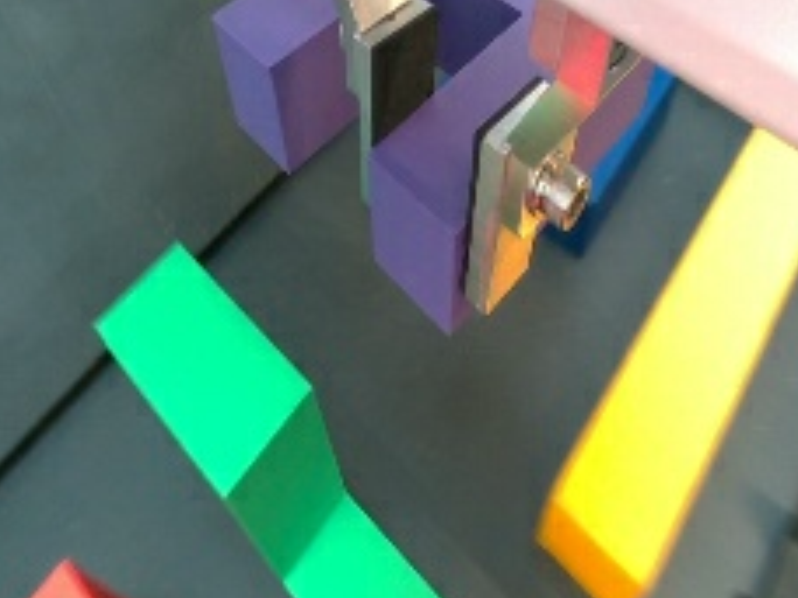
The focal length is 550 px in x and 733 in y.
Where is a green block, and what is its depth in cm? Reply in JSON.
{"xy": [239, 410], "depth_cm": 14.1}
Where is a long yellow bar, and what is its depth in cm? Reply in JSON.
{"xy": [614, 515], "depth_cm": 18.5}
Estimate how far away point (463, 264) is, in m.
0.151
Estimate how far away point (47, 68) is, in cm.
24.8
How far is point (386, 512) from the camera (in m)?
0.230
